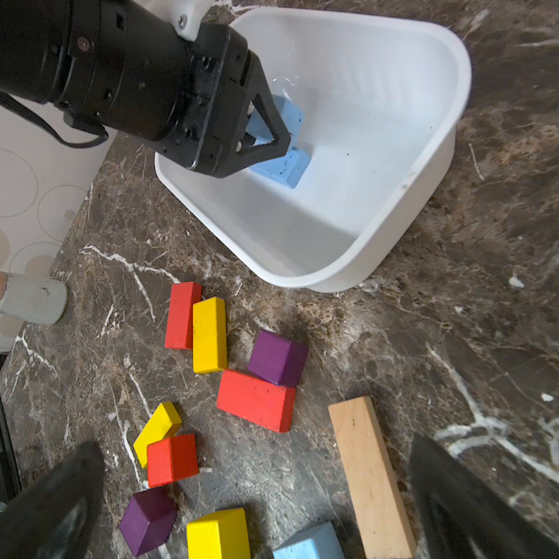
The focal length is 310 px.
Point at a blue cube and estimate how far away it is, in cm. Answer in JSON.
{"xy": [308, 538], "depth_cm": 17.5}
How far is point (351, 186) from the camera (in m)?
0.247
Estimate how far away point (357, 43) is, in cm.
21.6
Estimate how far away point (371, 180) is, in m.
0.238
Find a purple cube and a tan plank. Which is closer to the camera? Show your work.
Purple cube: pixel (150, 517), depth ~ 24.5 cm
Tan plank: pixel (383, 521), depth ~ 17.0 cm
Depths: 17.0 < 24.5
Closer to the camera: tan plank
